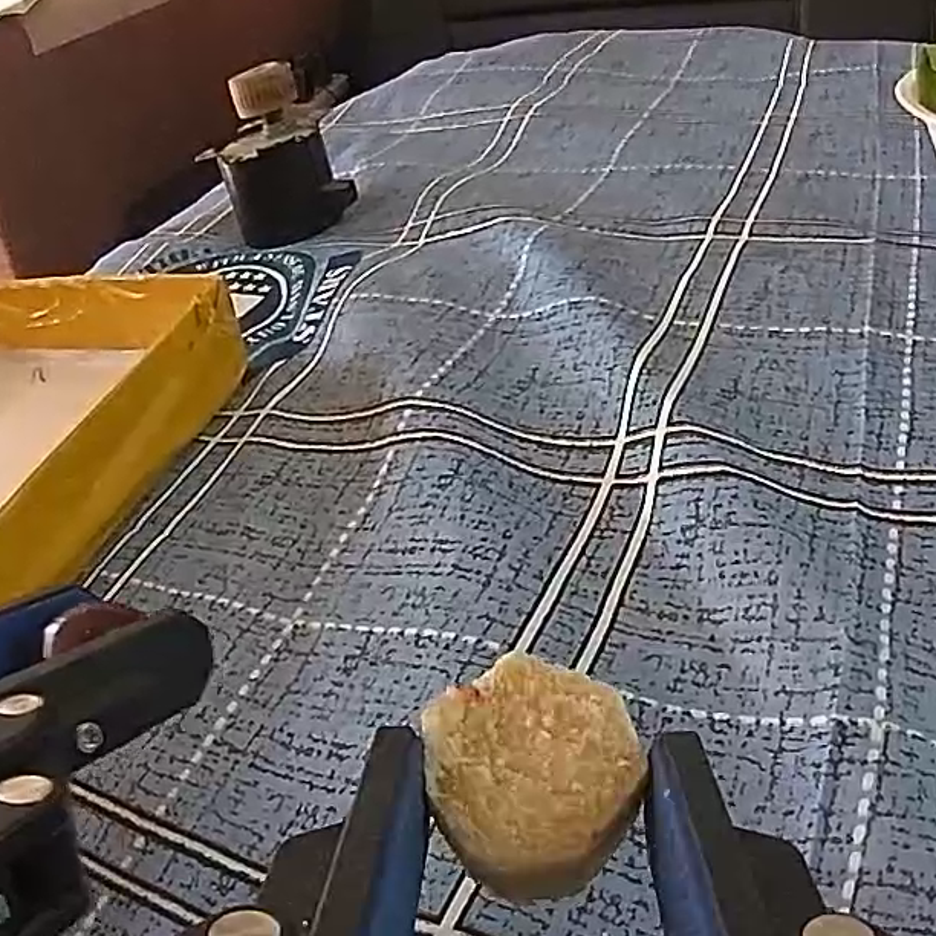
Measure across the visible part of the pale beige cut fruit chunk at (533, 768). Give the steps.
Physical span ~ 3.1 cm
Edges: (481, 675), (595, 877)
Span in the image = sqrt((595 - 481)**2 + (877 - 675)**2) = 232 px
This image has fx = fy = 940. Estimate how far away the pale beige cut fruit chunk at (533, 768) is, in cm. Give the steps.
Distance from the camera = focal length * physical span / span in the image = 940 * 3.1 / 232 = 12.6 cm
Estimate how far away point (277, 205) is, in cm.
46.8
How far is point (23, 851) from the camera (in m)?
0.093
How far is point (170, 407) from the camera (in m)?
0.322
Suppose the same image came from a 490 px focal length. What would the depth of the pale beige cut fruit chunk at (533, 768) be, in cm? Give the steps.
Distance from the camera = focal length * physical span / span in the image = 490 * 3.1 / 232 = 6.5 cm
